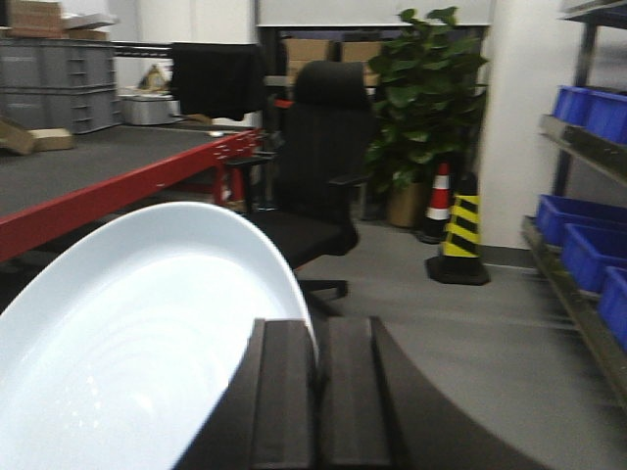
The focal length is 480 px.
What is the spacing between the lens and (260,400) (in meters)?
0.084

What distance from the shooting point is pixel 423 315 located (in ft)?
7.433

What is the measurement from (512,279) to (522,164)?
2.032 feet

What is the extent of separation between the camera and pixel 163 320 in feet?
0.635

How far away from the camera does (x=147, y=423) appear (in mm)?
169

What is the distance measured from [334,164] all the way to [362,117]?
0.237 meters

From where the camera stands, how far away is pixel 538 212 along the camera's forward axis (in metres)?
2.439

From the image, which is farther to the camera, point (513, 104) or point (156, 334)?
point (513, 104)

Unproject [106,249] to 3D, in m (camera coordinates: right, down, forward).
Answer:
(-0.091, 0.013, 0.214)

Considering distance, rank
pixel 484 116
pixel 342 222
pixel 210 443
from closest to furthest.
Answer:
pixel 210 443 → pixel 342 222 → pixel 484 116

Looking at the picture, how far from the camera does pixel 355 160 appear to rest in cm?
207.1

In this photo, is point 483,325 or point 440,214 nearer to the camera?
point 483,325

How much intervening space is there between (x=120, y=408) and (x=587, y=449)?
172.2 centimetres

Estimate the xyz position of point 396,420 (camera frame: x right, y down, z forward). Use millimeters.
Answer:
(13, 31, 76)

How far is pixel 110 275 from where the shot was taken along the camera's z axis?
215 mm

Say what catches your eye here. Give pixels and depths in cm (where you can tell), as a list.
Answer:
- plate [137,344]: 19.1 cm
- red bench [109,186]

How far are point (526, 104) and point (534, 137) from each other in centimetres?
18.3

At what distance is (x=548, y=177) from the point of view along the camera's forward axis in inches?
101.84
